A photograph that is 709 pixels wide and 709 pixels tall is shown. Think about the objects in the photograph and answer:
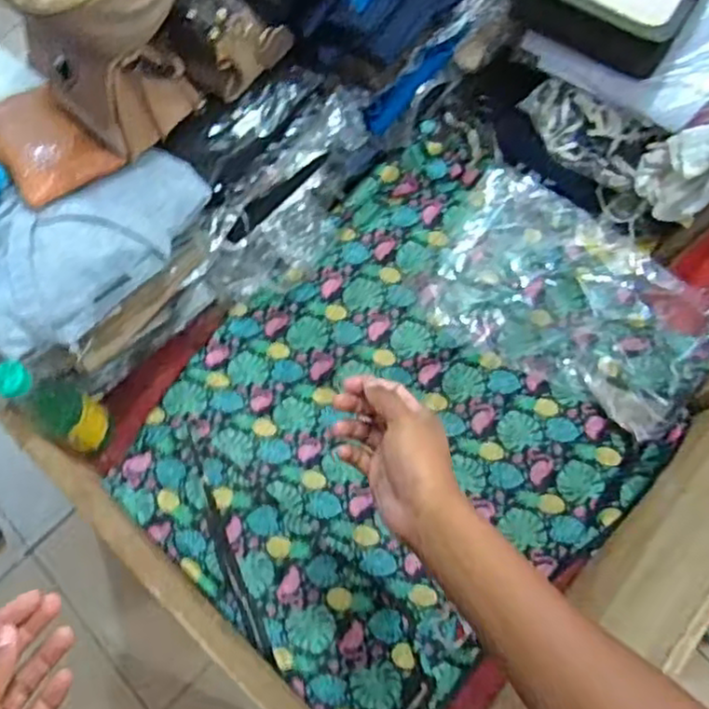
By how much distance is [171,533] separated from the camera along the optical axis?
2.673ft

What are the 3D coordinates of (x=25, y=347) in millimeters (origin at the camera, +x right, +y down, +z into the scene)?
(-321, -8, 644)

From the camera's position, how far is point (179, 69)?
0.653m

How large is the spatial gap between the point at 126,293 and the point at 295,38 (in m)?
0.333

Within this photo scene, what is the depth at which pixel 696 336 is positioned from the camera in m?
0.934

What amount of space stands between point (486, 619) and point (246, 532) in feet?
1.330

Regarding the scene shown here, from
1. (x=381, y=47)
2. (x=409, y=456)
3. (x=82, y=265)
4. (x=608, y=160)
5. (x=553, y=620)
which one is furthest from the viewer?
(x=608, y=160)

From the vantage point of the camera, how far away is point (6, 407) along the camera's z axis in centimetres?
67.9

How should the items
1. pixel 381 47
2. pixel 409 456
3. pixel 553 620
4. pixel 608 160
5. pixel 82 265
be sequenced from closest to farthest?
1. pixel 553 620
2. pixel 409 456
3. pixel 82 265
4. pixel 381 47
5. pixel 608 160

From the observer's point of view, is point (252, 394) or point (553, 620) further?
point (252, 394)

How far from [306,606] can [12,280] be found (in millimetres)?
478

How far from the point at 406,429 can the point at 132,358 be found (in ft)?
1.373

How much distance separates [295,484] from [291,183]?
0.362 metres

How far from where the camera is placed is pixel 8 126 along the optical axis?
710mm

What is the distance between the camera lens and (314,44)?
73.6 cm

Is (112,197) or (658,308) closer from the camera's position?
(112,197)

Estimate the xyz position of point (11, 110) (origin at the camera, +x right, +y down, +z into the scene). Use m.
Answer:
(-0.391, -0.279, 0.722)

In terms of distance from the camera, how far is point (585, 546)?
33.77 inches

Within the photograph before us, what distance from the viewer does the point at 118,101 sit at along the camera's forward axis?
2.027ft

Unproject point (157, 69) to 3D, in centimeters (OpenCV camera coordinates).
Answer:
(-18.9, -27.4, 61.9)

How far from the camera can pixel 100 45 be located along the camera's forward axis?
557mm

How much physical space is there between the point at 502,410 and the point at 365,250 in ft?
0.895

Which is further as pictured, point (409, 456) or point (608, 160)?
point (608, 160)
